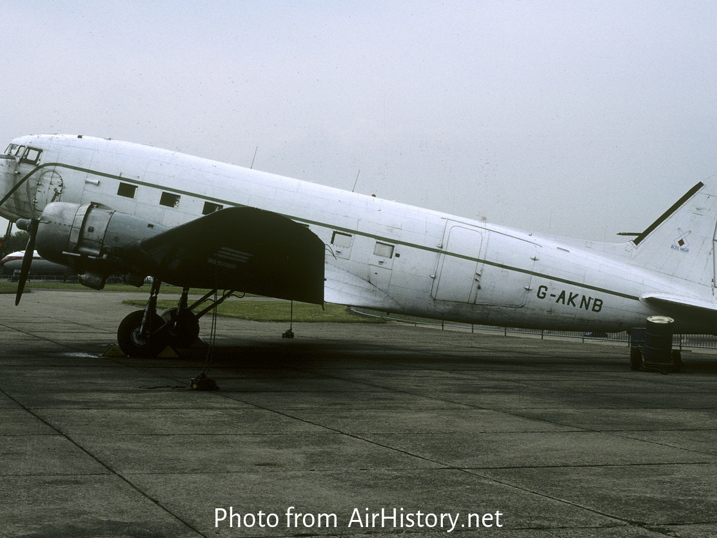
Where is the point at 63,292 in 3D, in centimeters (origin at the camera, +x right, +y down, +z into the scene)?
(-2375, 190, 5684)

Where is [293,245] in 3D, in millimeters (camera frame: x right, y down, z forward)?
(-1127, -409, 12278)

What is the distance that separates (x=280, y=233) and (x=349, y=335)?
13479 mm

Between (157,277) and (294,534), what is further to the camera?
(157,277)

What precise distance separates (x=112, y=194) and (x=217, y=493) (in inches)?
431

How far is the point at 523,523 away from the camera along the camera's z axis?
186 inches

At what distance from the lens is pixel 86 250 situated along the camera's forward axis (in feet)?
43.3

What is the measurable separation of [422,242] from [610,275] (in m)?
4.33

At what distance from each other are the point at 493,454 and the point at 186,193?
9.99 m

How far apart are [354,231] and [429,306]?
2.33 meters

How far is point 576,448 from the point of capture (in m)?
7.32

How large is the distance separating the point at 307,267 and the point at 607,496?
8.32 metres

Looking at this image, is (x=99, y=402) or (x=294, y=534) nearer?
(x=294, y=534)

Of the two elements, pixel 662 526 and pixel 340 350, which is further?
pixel 340 350

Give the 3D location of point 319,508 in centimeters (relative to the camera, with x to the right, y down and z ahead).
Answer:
(-27, 169, 498)

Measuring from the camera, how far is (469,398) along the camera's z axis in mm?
10795

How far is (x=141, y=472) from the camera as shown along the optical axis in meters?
5.75

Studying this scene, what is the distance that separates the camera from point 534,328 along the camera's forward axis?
16.2 metres

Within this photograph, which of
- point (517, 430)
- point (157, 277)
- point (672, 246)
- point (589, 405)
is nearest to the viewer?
point (517, 430)

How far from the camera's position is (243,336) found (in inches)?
858

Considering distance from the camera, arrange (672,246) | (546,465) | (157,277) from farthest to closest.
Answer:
(672,246), (157,277), (546,465)

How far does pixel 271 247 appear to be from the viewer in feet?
40.5

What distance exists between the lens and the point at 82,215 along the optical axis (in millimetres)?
13255
